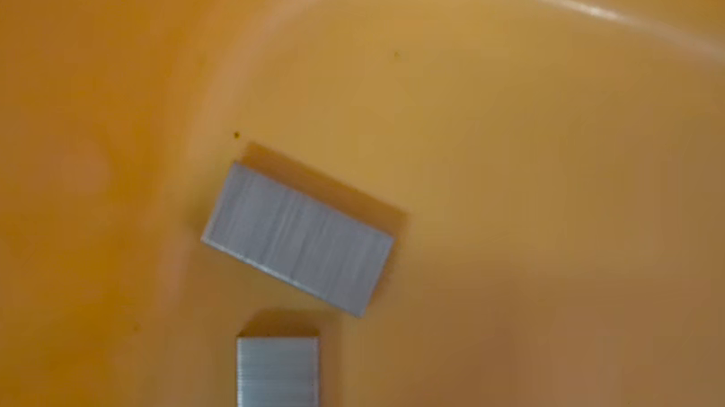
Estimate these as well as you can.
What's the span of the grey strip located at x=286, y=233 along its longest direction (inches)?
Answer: 1.0 in
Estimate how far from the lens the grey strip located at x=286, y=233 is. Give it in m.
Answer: 0.090 m
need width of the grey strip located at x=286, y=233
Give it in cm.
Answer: 1.2 cm
